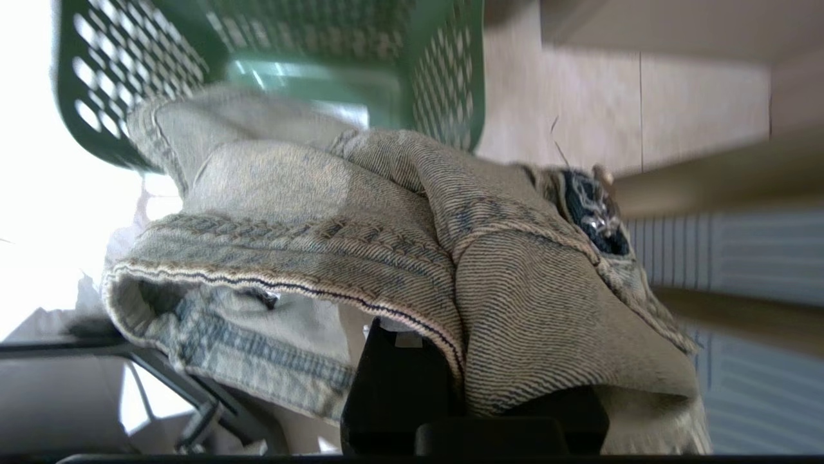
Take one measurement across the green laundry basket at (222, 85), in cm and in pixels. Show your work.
Real span ≈ 37.1 cm
Edge pixels: (56, 85), (483, 85)
Span in the image = 483 − 56 = 427 px
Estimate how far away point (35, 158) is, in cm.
61.0
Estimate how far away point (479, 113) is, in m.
0.409
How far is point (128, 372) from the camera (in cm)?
40.2
